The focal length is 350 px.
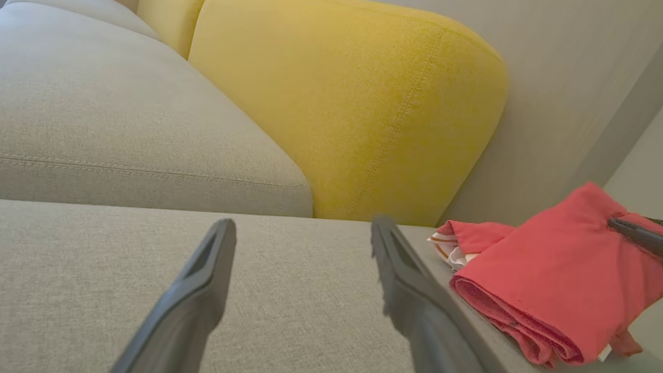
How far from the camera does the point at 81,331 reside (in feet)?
0.490

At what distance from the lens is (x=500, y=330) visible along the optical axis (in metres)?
0.313

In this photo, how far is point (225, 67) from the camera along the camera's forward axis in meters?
1.058

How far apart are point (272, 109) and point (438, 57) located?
40.2cm

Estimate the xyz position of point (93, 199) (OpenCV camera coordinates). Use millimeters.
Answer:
(-272, 14, 368)

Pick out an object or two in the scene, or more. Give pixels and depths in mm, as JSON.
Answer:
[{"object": "garment", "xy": [553, 282], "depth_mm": 320}, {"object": "yellow back cushion", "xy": [343, 93], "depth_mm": 650}]

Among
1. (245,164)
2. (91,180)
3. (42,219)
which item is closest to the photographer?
(42,219)

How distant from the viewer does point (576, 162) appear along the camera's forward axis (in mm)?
654

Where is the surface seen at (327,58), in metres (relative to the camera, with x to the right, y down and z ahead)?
(-0.009, -0.255, 0.698)

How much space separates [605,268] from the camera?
328mm

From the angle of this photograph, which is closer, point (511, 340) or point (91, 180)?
point (511, 340)

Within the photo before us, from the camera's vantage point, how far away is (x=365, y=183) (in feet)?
2.032

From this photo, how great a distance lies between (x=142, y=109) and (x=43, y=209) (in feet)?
1.039

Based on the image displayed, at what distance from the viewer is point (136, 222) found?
0.253 metres

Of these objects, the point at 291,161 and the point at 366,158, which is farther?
the point at 291,161

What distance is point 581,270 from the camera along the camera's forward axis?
0.328m

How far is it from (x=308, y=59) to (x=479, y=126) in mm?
370

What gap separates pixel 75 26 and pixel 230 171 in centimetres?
77.1
